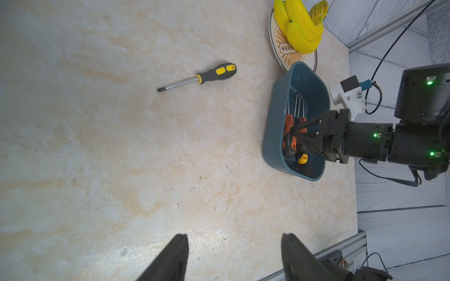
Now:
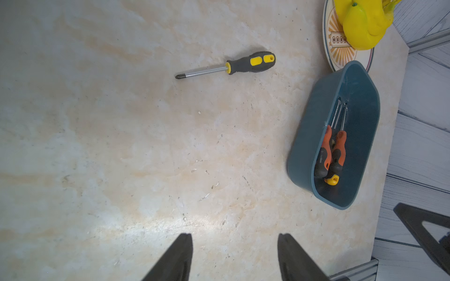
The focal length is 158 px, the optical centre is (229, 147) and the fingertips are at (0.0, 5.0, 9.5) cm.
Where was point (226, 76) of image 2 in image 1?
[198, 85]
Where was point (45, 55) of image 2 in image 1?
[52, 84]
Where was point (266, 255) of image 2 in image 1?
[259, 235]
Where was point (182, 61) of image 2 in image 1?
[161, 77]
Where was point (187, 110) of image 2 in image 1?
[170, 115]
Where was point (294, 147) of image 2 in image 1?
[265, 137]
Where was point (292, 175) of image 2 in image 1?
[268, 161]
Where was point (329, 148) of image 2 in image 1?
[294, 133]
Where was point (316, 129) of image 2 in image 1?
[278, 117]
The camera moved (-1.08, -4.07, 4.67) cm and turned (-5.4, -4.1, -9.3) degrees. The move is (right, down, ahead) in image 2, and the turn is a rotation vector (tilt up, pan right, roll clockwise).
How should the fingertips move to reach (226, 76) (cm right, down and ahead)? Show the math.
In image 1: (198, 85)
Lens distortion: small, but non-square pixels can throw off triangulation
Depth ≈ 23.5 cm
Right of the camera ≈ -0.5 cm
Down from the camera ≈ -10.0 cm
Offset = (right, down, depth) − fingertips = (-0.5, -10.0, 23.5) − (0.0, 5.0, 9.5) = (-0.5, -15.0, 14.0) cm
Between the fingers? no
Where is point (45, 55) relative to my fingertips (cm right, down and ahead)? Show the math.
In image 1: (52, 84)
Lens distortion: small
With the camera's turn undone = (52, 84) rotated by (5.4, 4.1, 9.3) degrees = (81, 45)
Parallax in x = 81 − 45 = 36 px
Pixels from centre = 81 − 229 = -148 px
Depth = (focal length × move right − pixels from centre × move ahead) ÷ parallax = (158 × (-1.08) − (-148) × 4.67) ÷ 36 = (-170.64 − (-691.16)) ÷ 36 = 520.52 ÷ 36 = 14.5 cm
Right of the camera ≈ -16.9 cm
Down from the camera ≈ -8.0 cm
Offset = (right, down, depth) − fingertips = (-16.9, -8.0, 14.5) − (0.0, 5.0, 9.5) = (-16.9, -13.0, 5.0) cm
Between the fingers? no
